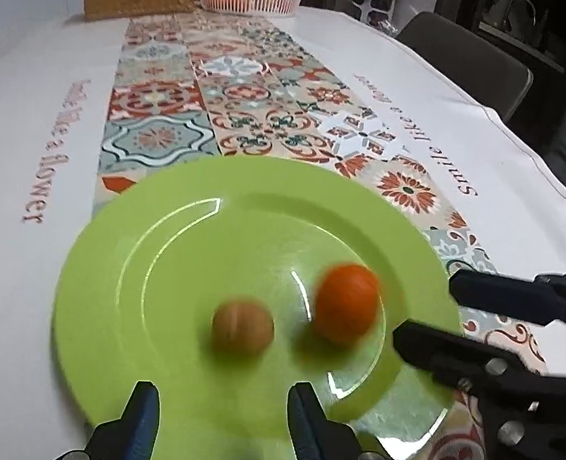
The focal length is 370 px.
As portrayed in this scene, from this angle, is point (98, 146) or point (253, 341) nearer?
point (253, 341)

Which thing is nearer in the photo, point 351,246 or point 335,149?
point 351,246

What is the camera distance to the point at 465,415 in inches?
6.65

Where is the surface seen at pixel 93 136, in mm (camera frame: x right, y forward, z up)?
(-168, 301, 93)

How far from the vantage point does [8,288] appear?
0.577ft

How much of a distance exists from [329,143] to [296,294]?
18.2 centimetres

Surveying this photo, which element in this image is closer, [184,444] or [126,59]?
[184,444]

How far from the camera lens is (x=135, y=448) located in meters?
0.077

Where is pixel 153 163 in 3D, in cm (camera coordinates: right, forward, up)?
(-9.9, 27.7, 5.5)

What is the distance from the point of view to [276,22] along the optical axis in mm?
712

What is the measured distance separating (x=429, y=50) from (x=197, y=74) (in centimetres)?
55.0

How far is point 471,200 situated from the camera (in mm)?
322

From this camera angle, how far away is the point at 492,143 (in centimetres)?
45.2

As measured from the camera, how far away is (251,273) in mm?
206

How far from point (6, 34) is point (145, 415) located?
1.941 m

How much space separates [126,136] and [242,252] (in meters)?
0.174

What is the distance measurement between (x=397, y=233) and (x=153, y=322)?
0.158 meters

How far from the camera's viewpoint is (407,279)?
0.212m

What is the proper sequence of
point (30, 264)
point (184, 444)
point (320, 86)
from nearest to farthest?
point (184, 444) → point (30, 264) → point (320, 86)

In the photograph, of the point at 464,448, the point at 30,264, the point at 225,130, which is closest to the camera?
the point at 464,448

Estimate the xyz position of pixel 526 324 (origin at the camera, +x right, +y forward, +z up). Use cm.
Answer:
(18.4, 22.6, -5.8)

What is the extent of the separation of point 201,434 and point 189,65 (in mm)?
447

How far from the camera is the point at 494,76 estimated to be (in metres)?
0.568
